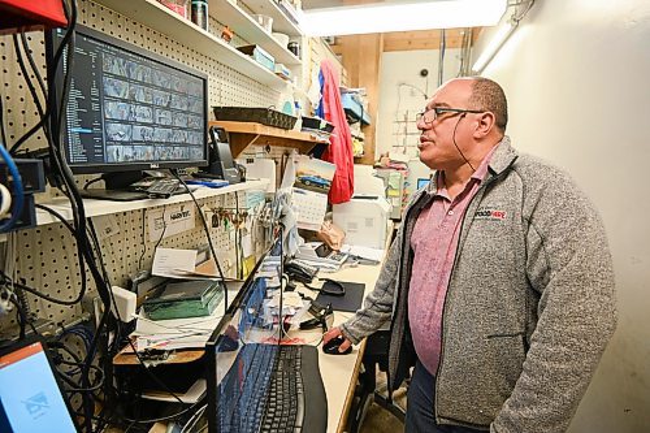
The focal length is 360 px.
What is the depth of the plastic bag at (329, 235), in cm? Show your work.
Edge pixels: (320, 227), (343, 244)
True span ≈ 21.3 cm
Span in the image = √((343 - 320)² + (244 - 227)²) = 29 px
Distance from the camera = focal length × true span / span in the image = 360 × 21.3 / 29 = 264.4 cm
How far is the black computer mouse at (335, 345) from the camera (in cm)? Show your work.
Edge pixels: (322, 348), (352, 347)
True span ≈ 11.4 cm
Span in the image = √((352 - 322)² + (348 - 347)²) = 30 px
Distance from the camera = focal length × true span / span in the image = 360 × 11.4 / 30 = 136.8 cm
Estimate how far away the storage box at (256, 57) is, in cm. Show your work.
Edge pixels: (238, 46), (274, 70)
True span ≈ 19.9 cm
Span in the image = √((274 - 238)² + (70 - 46)²) = 43 px
Distance from the camera = focal length × true span / span in the image = 360 × 19.9 / 43 = 166.6 cm
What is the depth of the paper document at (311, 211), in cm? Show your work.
Edge pixels: (308, 190), (308, 230)
True span ≈ 27.9 cm
Span in the image = 230 - 190 = 40 px
Distance from the camera = focal length × true span / span in the image = 360 × 27.9 / 40 = 251.1 cm
